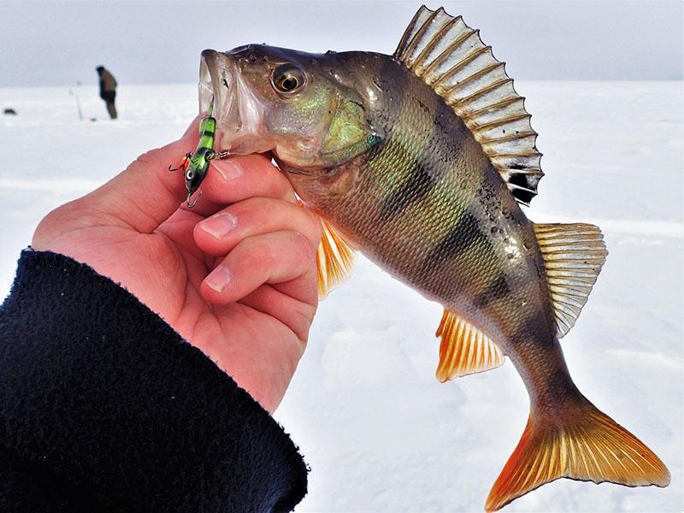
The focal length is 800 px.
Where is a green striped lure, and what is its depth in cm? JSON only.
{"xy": [199, 157], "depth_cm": 31.3}
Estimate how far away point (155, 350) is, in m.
0.301
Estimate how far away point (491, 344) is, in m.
0.407
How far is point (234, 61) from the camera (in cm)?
33.7
